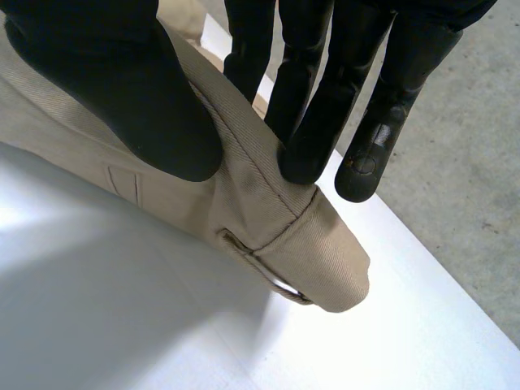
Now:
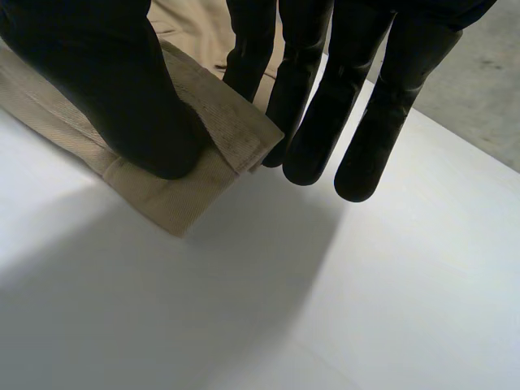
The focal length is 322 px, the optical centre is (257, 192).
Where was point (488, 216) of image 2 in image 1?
[465, 366]
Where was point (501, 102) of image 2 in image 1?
[493, 260]
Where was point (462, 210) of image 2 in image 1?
[444, 355]
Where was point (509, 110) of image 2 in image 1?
[498, 268]
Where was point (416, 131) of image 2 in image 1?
[417, 265]
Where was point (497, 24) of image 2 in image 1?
[501, 199]
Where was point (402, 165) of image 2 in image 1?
[402, 299]
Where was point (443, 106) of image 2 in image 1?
[444, 247]
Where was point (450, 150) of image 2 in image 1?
[442, 290]
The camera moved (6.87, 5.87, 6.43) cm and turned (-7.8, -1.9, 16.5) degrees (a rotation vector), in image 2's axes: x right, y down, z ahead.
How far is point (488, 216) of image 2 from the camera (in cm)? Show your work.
Match in image 1: (465, 366)
Lens distortion: small
Without the rotation = (465, 366) rotated by (7.8, 1.9, -16.5) degrees = (504, 253)
Shift in y = 253 - 216 = 37 px
Pixels from centre = 253 - 192 = 61 px
Depth = (focal length · move down - pixels from centre · move ahead) / shift = (322 · 5.87 - 61 · 6.43) / 37 = (1890.14 - 392.23) / 37 = 1497.91 / 37 = 40.5 cm
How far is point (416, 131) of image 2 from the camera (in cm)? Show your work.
Match in image 1: (417, 265)
Lens distortion: small
Without the rotation = (417, 265) rotated by (7.8, 1.9, -16.5) degrees = (437, 172)
Shift in y = 172 - 131 = 41 px
Pixels from centre = 172 - 192 = -20 px
Depth = (focal length · move down - pixels from centre · move ahead) / shift = (322 · 5.87 - (-20) · 6.43) / 41 = (1890.14 - (-128.6)) / 41 = 2018.74 / 41 = 49.2 cm
